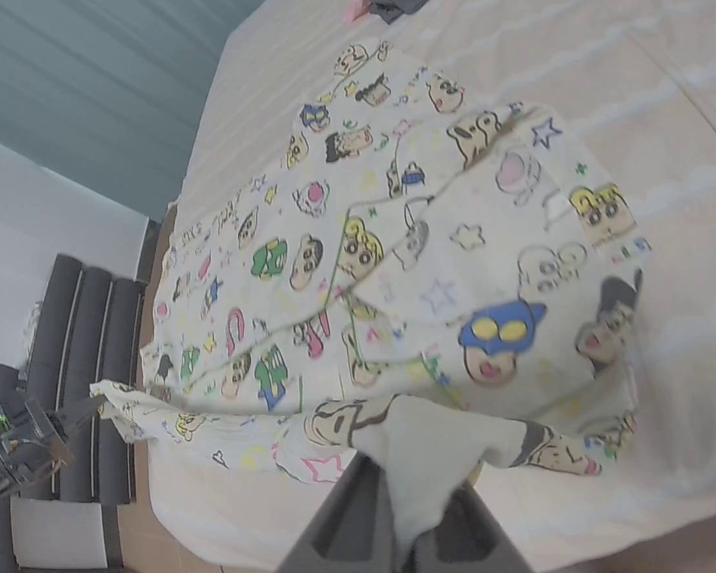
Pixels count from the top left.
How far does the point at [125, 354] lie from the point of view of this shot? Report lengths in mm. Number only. 1630
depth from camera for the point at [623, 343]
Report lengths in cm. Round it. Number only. 15
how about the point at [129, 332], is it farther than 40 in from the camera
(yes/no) Yes
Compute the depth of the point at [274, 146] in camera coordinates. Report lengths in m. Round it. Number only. 0.46
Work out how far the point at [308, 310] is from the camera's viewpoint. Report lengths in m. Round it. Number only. 0.29
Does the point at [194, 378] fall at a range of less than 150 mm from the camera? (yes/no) No
